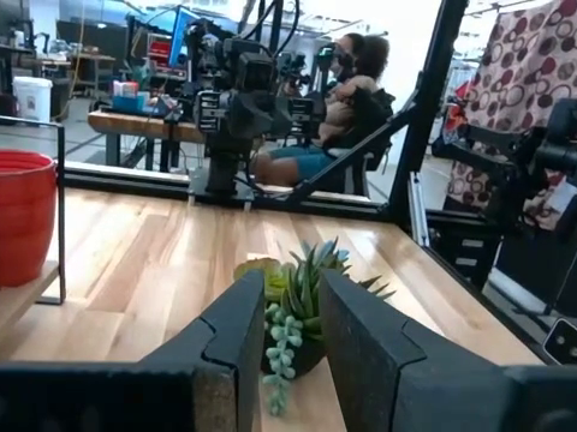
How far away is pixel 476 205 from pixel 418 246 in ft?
8.413

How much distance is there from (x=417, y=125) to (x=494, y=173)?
8.94 inches

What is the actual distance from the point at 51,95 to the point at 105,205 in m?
5.408

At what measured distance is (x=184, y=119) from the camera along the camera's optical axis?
70.78 inches

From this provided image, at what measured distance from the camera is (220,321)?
7.2cm

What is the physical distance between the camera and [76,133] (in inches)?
189.95

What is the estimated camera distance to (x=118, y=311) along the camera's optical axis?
0.385 meters

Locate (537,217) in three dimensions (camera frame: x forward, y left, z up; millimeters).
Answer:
(2504, -1535, -12)

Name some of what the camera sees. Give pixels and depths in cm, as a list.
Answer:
- red mug (11,210): 28.1 cm

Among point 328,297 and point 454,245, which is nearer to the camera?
point 328,297

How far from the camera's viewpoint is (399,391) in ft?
0.201

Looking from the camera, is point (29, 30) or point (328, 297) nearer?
point (328, 297)

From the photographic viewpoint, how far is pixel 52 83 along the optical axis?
490.7 centimetres

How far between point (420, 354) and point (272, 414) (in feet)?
0.895

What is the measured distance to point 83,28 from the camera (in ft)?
15.925

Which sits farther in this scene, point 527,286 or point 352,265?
point 527,286

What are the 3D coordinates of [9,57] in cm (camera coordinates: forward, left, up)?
(484.3, 368.0, 210.0)

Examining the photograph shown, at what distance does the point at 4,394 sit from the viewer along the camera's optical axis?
33mm
